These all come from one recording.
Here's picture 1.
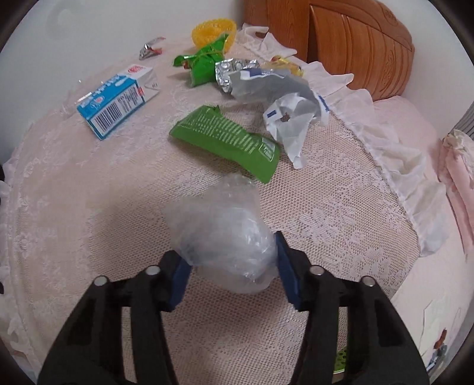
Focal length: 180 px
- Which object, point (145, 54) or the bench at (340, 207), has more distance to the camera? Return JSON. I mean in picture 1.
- {"result": "point (145, 54)"}
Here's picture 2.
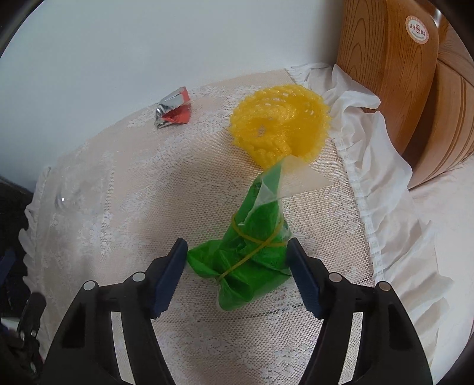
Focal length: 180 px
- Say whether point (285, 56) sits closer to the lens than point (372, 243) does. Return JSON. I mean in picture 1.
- {"result": false}
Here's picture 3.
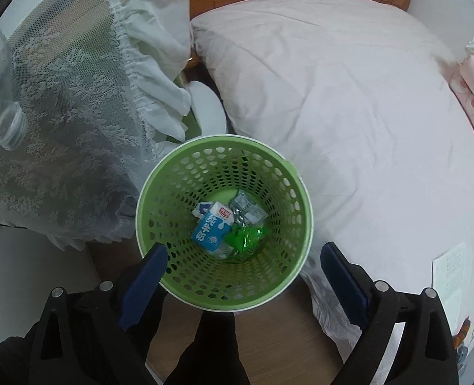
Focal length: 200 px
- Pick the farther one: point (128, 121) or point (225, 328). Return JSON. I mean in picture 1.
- {"result": "point (128, 121)"}
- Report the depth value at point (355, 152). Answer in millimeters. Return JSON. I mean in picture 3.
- {"result_mm": 309}
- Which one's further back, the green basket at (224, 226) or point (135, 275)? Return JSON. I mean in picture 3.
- {"result": "green basket at (224, 226)"}
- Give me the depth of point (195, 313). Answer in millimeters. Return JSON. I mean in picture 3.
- {"result_mm": 782}
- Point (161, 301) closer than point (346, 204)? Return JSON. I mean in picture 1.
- {"result": true}
